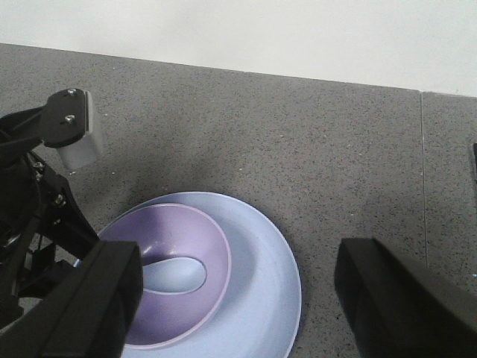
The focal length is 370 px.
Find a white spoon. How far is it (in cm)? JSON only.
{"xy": [177, 275], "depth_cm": 36.6}
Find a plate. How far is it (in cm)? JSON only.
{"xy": [254, 324], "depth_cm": 33.8}
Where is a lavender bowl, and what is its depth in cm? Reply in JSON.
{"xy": [166, 230], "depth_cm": 37.6}
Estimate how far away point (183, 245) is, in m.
0.379
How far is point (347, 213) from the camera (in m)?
0.420
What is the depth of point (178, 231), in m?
0.376
